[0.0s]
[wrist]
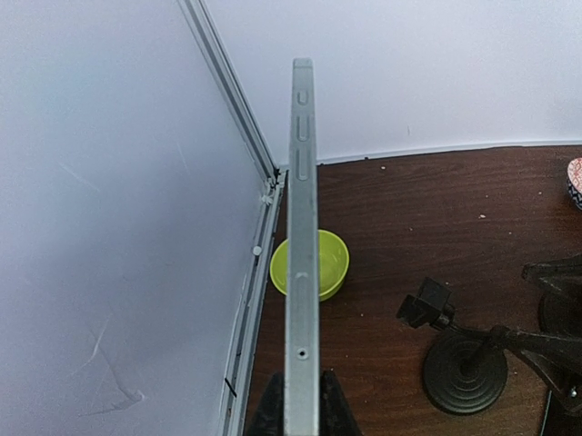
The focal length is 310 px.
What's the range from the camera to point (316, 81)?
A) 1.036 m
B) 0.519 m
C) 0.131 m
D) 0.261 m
B
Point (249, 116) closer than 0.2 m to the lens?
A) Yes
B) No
B
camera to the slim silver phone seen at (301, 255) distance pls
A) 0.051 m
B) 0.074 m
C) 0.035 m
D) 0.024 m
B
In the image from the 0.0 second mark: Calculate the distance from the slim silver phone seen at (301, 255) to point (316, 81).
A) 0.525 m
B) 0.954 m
A
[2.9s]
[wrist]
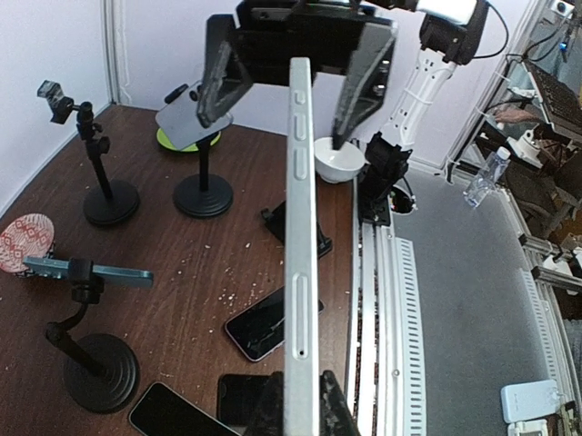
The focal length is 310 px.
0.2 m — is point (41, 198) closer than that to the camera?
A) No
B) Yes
A
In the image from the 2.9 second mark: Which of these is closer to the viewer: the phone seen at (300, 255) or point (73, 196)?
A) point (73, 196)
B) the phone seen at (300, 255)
B
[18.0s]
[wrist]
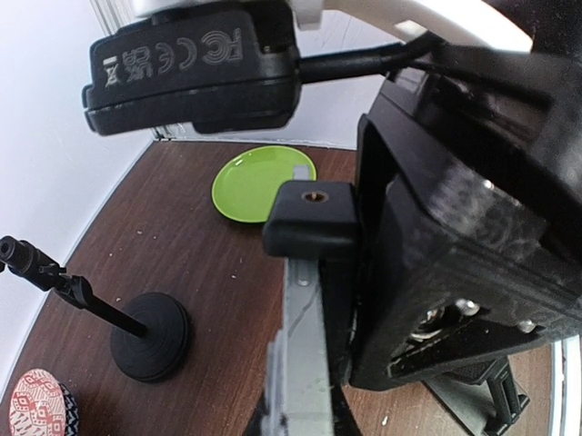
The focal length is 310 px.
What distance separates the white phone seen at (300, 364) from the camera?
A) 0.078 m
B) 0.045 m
B
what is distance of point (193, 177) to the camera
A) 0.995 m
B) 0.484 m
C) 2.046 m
B
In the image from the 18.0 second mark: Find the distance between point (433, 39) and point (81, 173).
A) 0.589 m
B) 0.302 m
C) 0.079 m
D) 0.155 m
A
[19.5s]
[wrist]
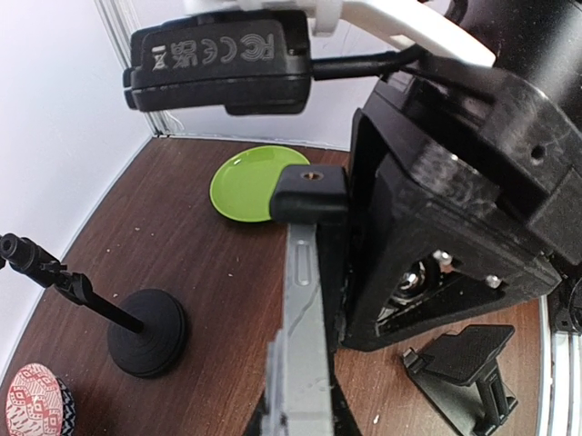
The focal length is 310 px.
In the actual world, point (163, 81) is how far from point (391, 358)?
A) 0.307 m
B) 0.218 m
A
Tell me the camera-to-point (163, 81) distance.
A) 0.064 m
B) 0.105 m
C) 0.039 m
A
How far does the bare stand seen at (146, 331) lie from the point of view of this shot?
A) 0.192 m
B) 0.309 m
B
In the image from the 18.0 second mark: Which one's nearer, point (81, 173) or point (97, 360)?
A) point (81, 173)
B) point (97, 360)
B
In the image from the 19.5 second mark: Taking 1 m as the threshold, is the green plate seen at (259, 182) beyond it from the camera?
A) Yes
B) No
B
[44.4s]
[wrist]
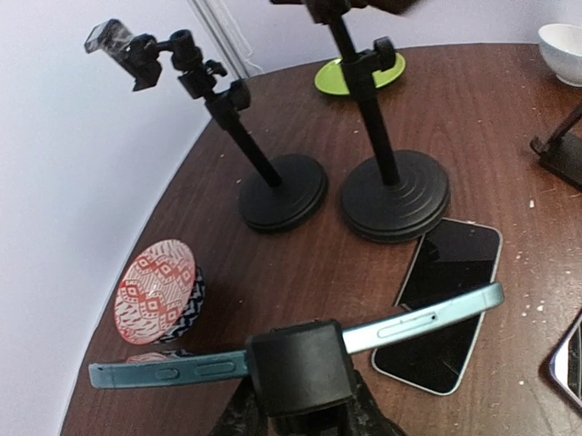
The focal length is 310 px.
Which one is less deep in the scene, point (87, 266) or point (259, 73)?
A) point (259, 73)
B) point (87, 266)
B
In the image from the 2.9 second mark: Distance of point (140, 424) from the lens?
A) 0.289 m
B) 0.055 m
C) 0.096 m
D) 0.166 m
A
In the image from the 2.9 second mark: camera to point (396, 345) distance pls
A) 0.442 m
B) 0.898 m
A
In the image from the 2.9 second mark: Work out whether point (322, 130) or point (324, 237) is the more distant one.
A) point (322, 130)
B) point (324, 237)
A
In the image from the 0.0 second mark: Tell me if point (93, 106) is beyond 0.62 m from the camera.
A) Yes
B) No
B
